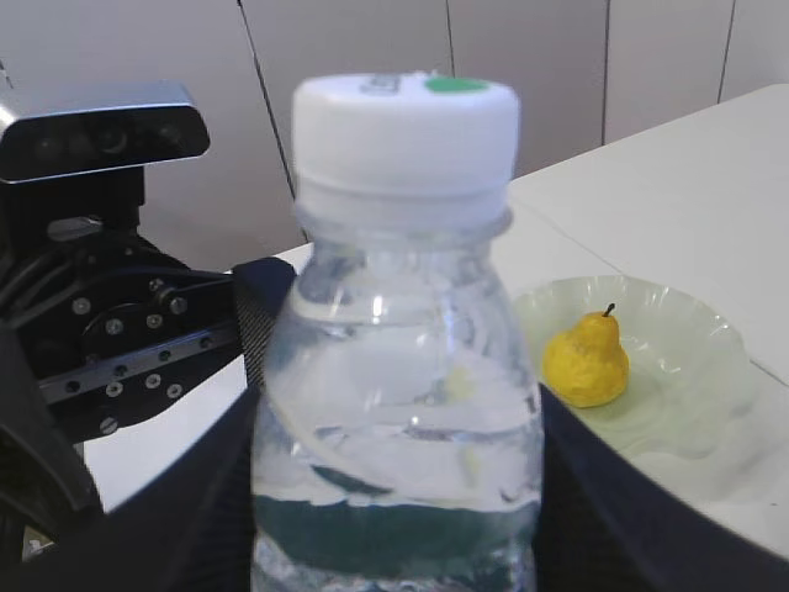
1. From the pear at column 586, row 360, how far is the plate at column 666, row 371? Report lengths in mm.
I'd say 106 mm.
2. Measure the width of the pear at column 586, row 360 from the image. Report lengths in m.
It's about 0.075 m across.
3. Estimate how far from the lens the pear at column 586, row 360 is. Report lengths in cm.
Estimated at 54.7 cm.
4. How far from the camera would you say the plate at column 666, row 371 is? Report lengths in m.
The camera is 0.595 m from the plate at column 666, row 371.
